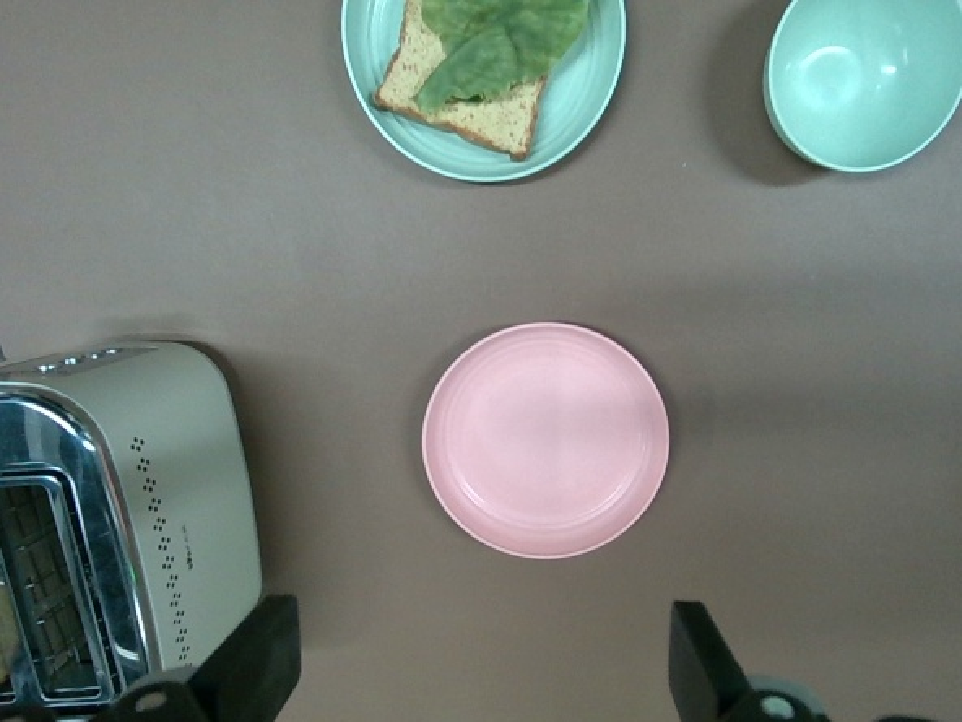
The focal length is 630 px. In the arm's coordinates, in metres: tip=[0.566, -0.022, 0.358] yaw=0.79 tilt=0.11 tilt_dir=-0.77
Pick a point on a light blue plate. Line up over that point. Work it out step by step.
Light blue plate: pixel (582, 82)
Going straight down, the gripper lands at: (511, 388)
Error right in the picture ≈ 0.058 m
Error up in the picture ≈ 0.226 m
Picture right, in the arm's axes = (cos(yaw), sin(yaw)) = (cos(0.79), sin(0.79)) = (0.704, 0.710)
Picture up, in the arm's axes = (-sin(yaw), cos(yaw)) = (-0.710, 0.704)
Move = error right · picture right + error up · picture up = 0.058 · (0.704, 0.710) + 0.226 · (-0.710, 0.704) = (-0.120, 0.200) m
Target = tip + move = (0.566, -0.022) + (-0.120, 0.200) = (0.446, 0.178) m
Length of the move = √((-0.120)² + 0.200²) = 0.233 m
Lined up before the move (within 0.02 m)? 0.233 ≥ 0.02, so no
